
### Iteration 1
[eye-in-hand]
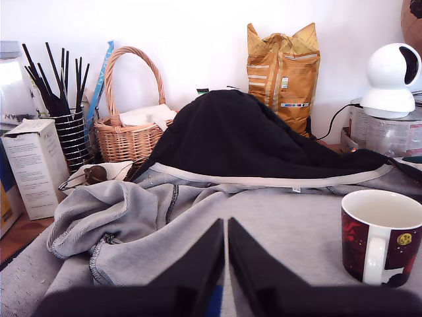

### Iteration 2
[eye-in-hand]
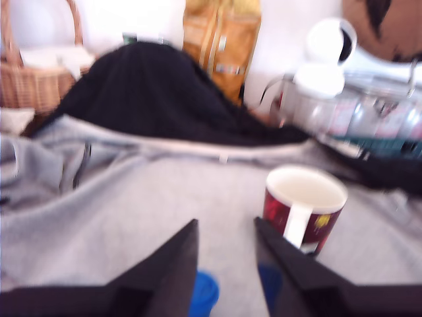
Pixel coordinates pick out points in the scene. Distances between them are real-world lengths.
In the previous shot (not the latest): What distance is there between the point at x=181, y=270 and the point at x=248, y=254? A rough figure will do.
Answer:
2 cm
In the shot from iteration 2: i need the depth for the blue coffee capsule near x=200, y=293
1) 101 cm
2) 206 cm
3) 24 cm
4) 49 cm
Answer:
3)
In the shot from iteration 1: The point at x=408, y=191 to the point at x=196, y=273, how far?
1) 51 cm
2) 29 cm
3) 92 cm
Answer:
1)
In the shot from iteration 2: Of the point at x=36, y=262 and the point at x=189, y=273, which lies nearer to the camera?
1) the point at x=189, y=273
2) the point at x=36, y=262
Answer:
1)
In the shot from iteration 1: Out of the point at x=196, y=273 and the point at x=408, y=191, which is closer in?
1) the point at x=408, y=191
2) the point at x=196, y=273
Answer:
2)
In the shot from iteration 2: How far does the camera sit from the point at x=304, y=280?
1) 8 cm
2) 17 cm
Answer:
1)
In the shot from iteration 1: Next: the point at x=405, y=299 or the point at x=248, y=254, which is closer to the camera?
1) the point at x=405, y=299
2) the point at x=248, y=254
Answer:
1)
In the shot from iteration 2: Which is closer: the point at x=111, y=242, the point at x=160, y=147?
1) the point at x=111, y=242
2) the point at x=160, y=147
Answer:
1)
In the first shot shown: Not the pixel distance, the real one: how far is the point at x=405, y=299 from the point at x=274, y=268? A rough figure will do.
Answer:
4 cm
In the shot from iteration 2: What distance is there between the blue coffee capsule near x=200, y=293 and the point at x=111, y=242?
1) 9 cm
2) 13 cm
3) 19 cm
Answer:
2)
